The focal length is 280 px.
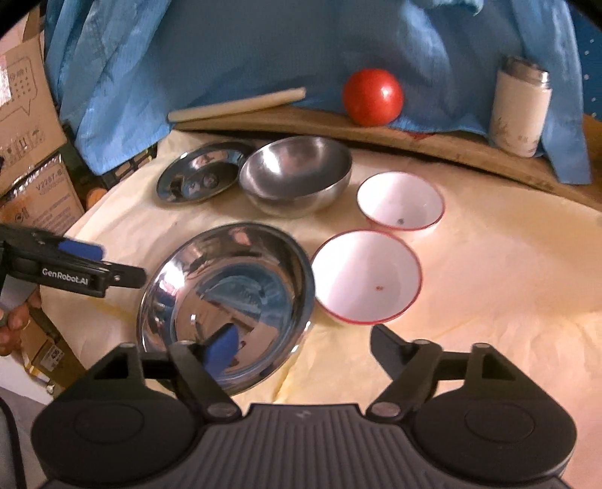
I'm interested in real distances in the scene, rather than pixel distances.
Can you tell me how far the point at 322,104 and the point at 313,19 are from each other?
0.126 metres

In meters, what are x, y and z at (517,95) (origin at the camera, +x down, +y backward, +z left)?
(-0.152, -0.170, -0.201)

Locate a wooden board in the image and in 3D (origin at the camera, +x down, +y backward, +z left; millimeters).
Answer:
[414,139], at (-130, -271, -122)

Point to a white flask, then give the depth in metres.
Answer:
[521,109], 0.177 metres

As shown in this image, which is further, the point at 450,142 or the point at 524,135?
the point at 450,142

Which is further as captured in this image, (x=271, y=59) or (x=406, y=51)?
(x=271, y=59)

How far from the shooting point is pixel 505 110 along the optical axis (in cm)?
19.4

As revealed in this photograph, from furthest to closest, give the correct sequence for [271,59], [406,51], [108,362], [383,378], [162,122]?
[162,122] → [271,59] → [406,51] → [383,378] → [108,362]

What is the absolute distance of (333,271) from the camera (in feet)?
0.818

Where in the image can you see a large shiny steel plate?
(226, 301)

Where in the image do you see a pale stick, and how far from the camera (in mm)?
(237, 105), 383 mm

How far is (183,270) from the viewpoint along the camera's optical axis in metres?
0.233

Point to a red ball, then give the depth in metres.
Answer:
(373, 98), 0.266 metres

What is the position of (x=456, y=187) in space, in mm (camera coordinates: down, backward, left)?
(-81, -279, -175)

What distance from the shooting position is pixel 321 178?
32.4 centimetres

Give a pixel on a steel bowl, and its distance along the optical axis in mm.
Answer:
[297, 177], 335 mm

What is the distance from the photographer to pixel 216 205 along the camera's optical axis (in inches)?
13.86

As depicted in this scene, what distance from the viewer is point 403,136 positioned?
0.279 metres

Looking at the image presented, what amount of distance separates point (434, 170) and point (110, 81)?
474 mm

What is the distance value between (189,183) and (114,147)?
18.4cm

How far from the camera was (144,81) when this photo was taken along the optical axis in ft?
1.115

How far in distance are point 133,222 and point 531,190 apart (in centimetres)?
53.5

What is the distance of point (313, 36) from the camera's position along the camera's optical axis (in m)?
0.283
